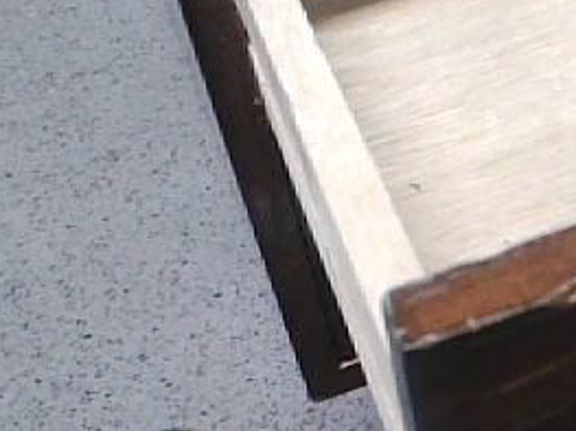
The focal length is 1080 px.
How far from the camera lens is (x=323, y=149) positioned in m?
0.16

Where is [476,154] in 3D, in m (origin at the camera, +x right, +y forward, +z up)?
(0.040, 0.230, 0.013)

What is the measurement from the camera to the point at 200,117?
45.9cm

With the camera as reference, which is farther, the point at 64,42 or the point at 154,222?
the point at 64,42

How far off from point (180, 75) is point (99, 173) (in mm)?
63

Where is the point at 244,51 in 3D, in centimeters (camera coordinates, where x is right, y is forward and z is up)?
(-1.0, 25.1, 3.8)

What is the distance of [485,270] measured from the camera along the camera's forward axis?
0.413 ft

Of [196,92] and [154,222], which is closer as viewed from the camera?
[154,222]

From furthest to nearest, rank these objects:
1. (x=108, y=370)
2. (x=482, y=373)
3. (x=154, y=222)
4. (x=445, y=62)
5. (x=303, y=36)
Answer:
(x=154, y=222) → (x=108, y=370) → (x=445, y=62) → (x=303, y=36) → (x=482, y=373)

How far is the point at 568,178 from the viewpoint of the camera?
22.3 centimetres

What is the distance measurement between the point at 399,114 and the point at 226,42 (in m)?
0.04

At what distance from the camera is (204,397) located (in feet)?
1.18

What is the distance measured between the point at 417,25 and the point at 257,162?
54 mm

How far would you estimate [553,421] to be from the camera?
0.14m

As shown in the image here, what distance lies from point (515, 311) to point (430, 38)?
13.7 centimetres

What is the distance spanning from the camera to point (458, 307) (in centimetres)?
12.4

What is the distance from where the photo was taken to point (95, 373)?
0.38m

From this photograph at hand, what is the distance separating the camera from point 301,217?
28.9cm

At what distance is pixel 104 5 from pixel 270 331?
0.741 feet

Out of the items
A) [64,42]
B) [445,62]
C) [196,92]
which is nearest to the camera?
[445,62]

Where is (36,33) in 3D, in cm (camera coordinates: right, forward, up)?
(-11.5, 52.5, 8.4)

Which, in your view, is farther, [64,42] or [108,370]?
[64,42]
